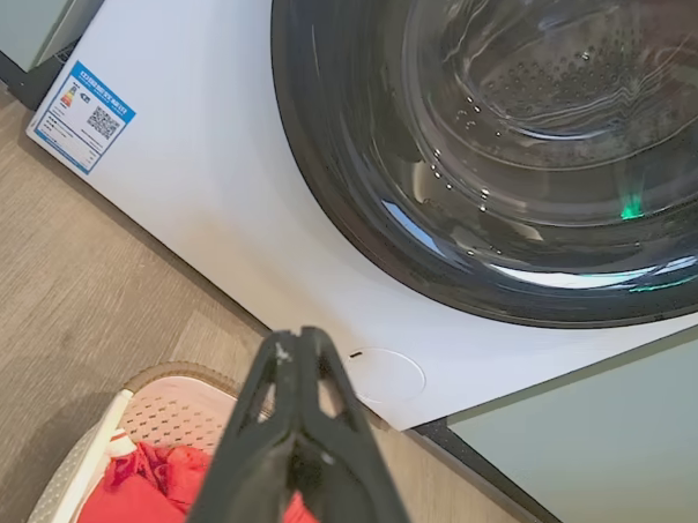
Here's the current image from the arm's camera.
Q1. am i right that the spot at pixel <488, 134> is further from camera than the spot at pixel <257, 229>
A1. no

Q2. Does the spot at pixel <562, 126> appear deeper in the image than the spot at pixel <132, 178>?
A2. no

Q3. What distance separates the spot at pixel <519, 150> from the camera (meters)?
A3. 0.509

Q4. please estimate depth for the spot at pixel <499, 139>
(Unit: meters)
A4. 0.504

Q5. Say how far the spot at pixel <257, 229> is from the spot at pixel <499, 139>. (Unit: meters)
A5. 0.255

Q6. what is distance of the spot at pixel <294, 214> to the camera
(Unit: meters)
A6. 0.570

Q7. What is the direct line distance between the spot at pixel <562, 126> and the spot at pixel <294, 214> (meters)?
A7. 0.256

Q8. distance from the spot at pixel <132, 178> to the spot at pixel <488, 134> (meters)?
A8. 0.356

